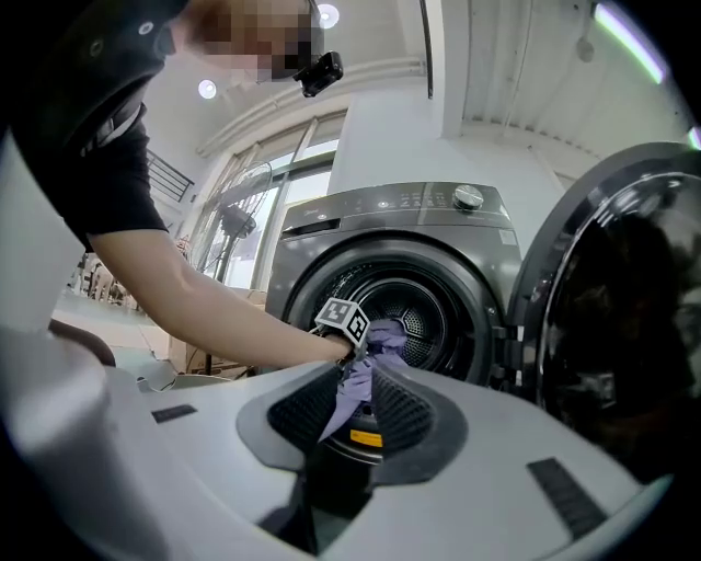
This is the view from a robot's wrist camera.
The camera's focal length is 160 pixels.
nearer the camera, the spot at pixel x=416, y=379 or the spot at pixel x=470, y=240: spot at pixel x=416, y=379
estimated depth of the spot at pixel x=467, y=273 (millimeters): 285
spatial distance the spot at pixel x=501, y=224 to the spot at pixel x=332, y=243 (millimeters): 375
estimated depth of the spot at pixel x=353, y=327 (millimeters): 313
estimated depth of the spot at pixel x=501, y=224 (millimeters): 274
